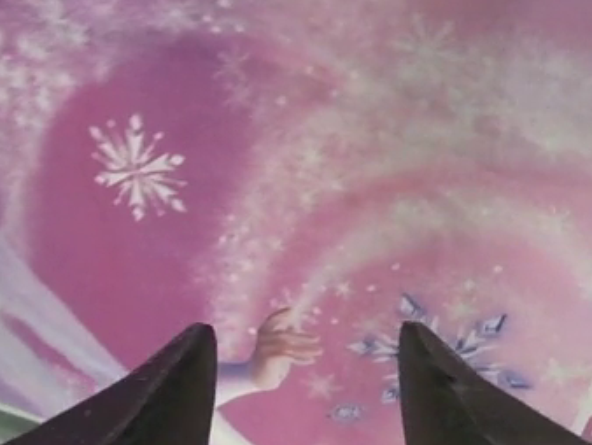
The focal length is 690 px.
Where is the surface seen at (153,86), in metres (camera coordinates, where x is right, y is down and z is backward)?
(-0.048, -0.046, -0.234)

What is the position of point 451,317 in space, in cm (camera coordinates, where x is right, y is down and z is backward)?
(5.5, 3.4, -24.2)

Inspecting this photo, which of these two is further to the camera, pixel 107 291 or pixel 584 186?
pixel 107 291

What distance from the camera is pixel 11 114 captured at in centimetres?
26.6

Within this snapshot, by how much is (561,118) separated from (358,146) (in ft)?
0.200

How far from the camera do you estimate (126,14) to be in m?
0.223

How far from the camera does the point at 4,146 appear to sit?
0.277m

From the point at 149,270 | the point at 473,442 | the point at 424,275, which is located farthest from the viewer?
the point at 149,270

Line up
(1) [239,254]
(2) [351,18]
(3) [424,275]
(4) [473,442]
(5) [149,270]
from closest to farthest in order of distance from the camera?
1. (4) [473,442]
2. (2) [351,18]
3. (3) [424,275]
4. (1) [239,254]
5. (5) [149,270]

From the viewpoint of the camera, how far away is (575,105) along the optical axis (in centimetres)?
18.6

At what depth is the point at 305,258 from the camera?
0.812 feet

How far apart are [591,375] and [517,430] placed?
6.56 inches

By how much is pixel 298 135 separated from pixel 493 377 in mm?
115

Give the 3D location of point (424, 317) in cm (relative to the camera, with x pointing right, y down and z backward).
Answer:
(4.7, 3.5, -24.6)

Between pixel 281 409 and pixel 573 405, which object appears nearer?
pixel 573 405

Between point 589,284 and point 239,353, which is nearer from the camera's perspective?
point 589,284

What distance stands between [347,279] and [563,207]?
80 mm

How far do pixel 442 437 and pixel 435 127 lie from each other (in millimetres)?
121

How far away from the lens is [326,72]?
20.7cm

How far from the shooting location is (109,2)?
8.75 inches

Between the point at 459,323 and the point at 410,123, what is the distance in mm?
78

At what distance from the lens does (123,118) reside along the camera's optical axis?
0.246m

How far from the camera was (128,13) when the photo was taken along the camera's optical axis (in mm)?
222
